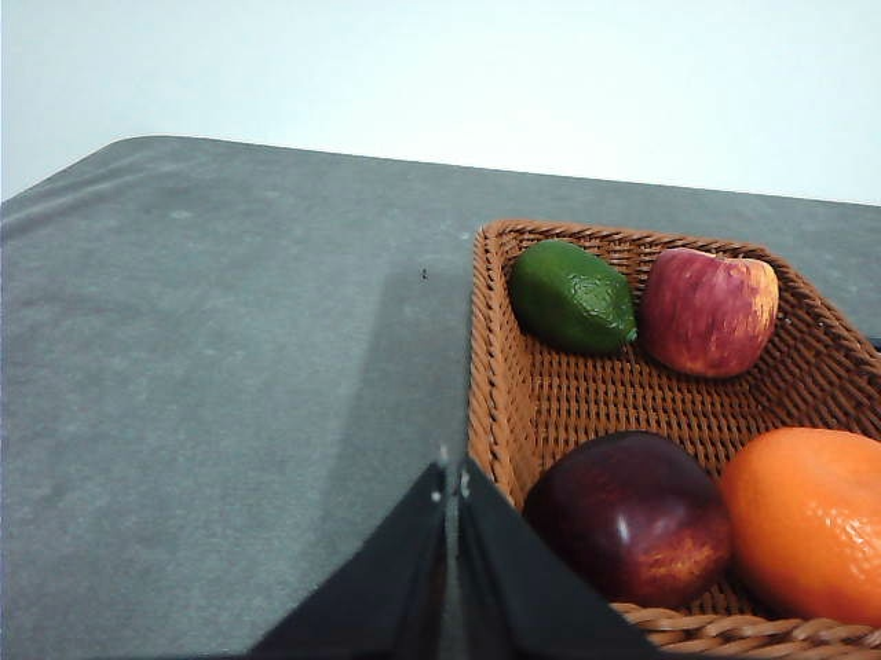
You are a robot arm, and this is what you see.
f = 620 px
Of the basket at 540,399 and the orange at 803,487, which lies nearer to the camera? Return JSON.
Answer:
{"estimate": "orange"}
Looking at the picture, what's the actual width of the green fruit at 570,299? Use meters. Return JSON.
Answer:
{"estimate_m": 0.080}
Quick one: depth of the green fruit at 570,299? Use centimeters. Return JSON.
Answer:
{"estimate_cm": 35.0}
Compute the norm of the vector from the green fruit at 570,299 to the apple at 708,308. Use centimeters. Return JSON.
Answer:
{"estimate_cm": 7.2}
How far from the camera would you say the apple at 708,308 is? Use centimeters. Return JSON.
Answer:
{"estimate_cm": 32.8}
